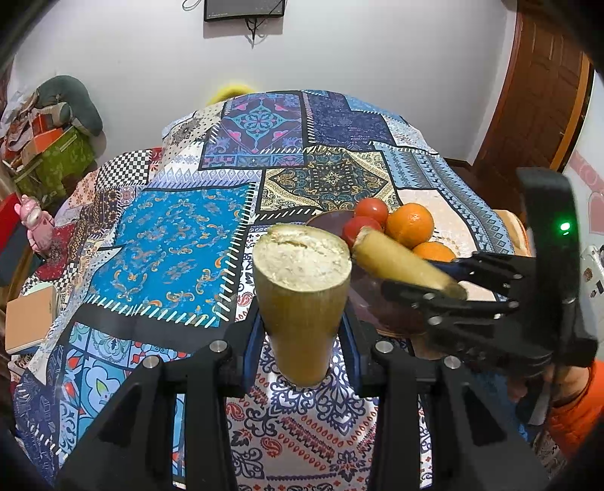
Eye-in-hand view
Input: Is the point at 311,181 in front of the point at 292,78, as seen from the camera?
Output: Yep.
Input: Check whether the point at 310,69 lies at a greater depth than the point at 154,233.
Output: Yep.
Input: Camera distance of the point at 227,73 in meters? Round it. Number only.
Output: 0.96
Input: I'd like to know the distance between the point at 199,89 and the point at 310,69. Report lengths in meters. Round it. Number only.
Output: 0.63
Input: Looking at this photo, what's the depth of the point at 461,77 in meters? Round it. Number only.
Output: 1.12
Input: Tell me how far into the scene the point at 199,89 sits, measured from the camera. Report lengths in meters. Round it. Number only.
Output: 0.97
